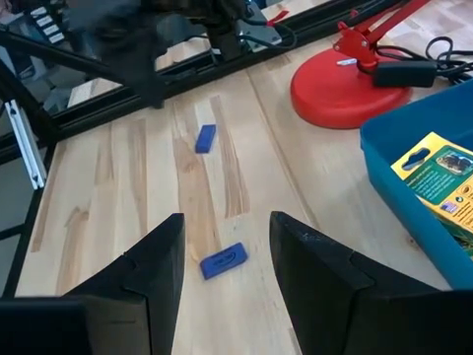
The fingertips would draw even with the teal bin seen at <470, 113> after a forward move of 21.9 cm.
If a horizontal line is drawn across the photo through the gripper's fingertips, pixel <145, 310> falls below it.
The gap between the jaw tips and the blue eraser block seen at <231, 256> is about 22.9 cm.
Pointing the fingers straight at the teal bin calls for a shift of 25.2 cm right and 0.3 cm up.
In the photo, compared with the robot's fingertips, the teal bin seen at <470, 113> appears higher.
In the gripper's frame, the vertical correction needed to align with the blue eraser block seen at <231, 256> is 13.6 cm down.
